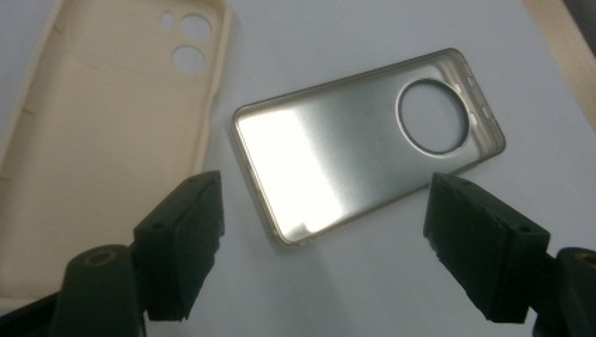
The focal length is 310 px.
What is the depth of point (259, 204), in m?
0.162
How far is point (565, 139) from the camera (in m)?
0.235
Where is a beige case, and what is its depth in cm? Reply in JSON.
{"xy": [106, 127], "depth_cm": 14.9}
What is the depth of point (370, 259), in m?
0.172
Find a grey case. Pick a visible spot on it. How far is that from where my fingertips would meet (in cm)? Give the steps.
Where the fingertips would meet: at (321, 186), depth ≈ 11.2 cm
Grey case: at (352, 156), depth ≈ 18.3 cm
Ahead = object depth − fingertip depth = 18.3 − 11.2 = 7.1 cm
Right of the fingertips ≈ 2.4 cm
Down from the fingertips ≈ -1.4 cm
Distance = √(ahead² + right² + down²) = √(7.1² + 2.4² + (-1.4)²) = 7.6 cm
